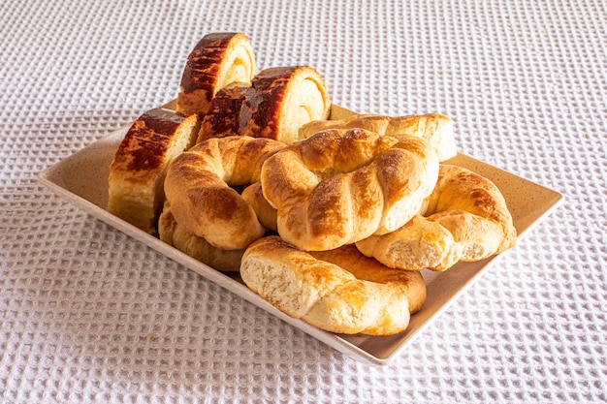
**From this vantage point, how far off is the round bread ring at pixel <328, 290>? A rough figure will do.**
62 centimeters

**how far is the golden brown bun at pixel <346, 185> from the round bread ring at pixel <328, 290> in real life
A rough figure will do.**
6 centimeters

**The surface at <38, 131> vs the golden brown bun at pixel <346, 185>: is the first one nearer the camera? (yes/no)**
no

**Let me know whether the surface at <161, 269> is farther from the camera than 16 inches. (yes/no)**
yes

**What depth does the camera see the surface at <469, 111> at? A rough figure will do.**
94 centimeters

